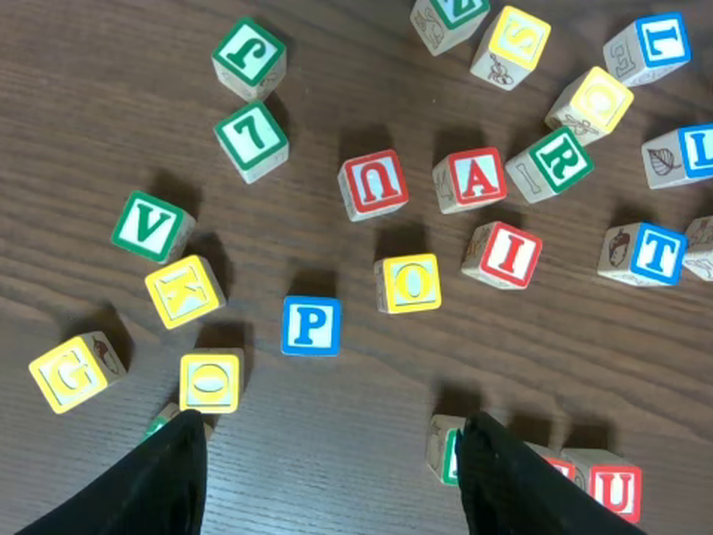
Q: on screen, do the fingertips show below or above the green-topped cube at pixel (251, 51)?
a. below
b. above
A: a.
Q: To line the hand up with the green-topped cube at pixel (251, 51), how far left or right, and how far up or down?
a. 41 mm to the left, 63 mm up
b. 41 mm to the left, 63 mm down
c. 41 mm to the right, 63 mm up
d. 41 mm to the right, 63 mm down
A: a.
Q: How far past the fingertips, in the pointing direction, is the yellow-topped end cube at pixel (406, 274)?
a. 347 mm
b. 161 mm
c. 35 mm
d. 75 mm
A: b.
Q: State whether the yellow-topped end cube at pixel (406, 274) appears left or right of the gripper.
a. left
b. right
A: b.
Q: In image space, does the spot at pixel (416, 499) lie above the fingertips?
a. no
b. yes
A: a.
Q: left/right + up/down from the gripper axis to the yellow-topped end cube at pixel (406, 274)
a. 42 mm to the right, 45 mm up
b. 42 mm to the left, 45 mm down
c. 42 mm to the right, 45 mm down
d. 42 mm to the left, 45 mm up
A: c.
